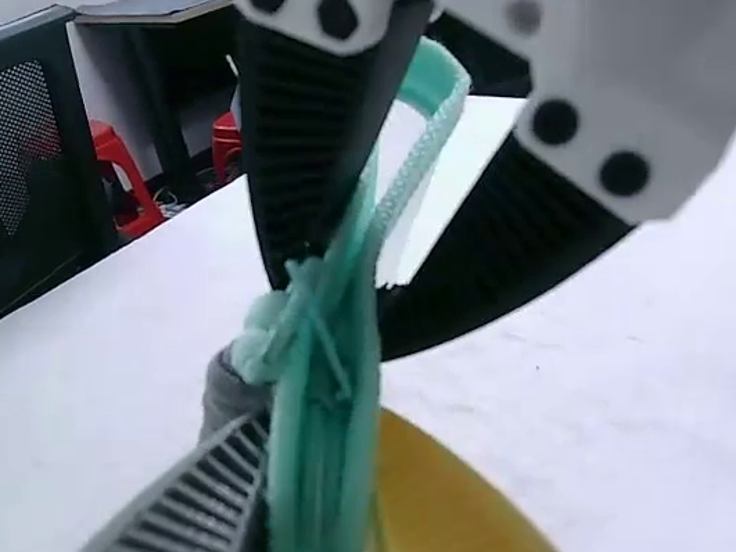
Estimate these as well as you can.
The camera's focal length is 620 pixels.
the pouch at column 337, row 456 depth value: 0.099 m
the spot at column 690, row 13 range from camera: 0.066 m
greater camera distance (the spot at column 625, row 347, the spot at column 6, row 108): the spot at column 6, row 108
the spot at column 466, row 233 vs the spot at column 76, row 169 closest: the spot at column 466, row 233
